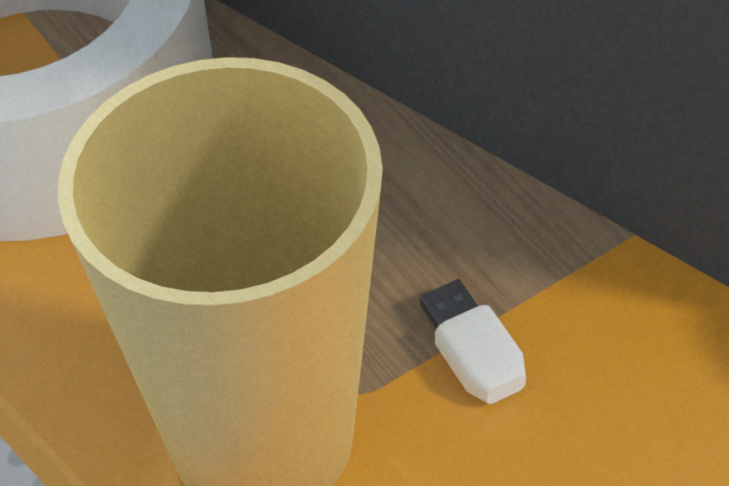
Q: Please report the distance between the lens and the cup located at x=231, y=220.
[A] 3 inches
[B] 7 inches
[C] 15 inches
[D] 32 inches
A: [C]
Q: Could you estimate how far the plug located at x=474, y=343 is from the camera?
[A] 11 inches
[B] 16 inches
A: [B]
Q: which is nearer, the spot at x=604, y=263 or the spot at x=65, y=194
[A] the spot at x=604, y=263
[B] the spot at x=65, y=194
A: [B]
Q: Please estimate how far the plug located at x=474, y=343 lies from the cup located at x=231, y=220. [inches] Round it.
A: 3 inches
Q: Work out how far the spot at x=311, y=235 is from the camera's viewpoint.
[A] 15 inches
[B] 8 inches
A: [A]
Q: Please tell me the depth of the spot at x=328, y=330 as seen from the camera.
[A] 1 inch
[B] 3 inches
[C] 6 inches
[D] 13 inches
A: [D]
